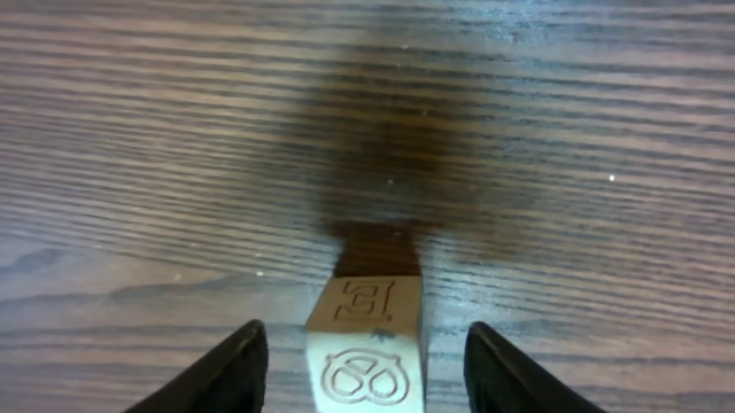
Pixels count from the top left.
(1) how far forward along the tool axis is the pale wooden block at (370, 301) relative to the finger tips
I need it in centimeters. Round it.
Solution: 1 cm
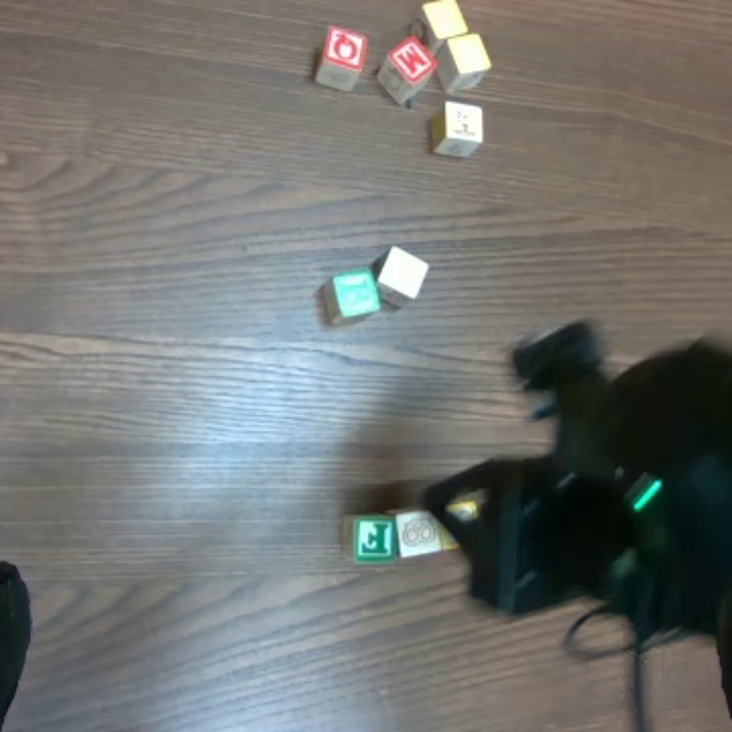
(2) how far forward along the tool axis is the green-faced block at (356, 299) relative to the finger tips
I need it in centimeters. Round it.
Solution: 37 cm
